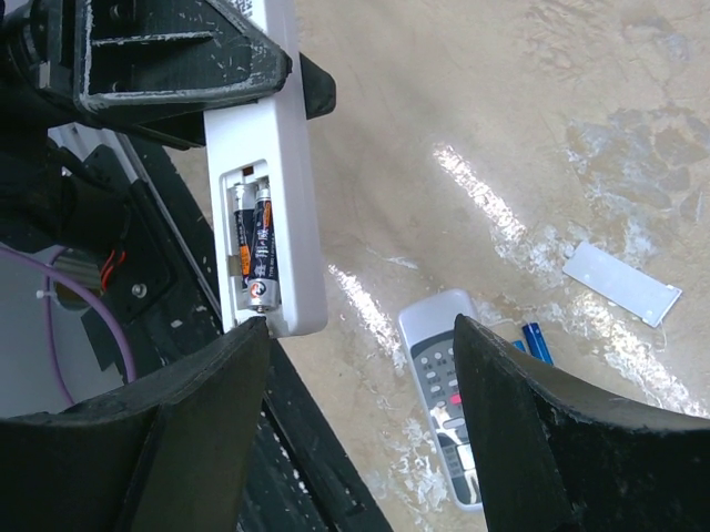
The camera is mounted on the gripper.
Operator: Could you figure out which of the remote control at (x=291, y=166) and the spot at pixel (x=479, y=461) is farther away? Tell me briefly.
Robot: It's the remote control at (x=291, y=166).
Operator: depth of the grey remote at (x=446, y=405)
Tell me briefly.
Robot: Looks like 27.5 centimetres.
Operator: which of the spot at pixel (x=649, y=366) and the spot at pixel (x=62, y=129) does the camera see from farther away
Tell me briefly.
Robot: The spot at pixel (x=62, y=129) is farther.
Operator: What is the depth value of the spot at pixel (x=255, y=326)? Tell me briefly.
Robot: Somewhere near 13.3 centimetres.
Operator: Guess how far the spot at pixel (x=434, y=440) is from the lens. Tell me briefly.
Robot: The depth is 27.7 centimetres.
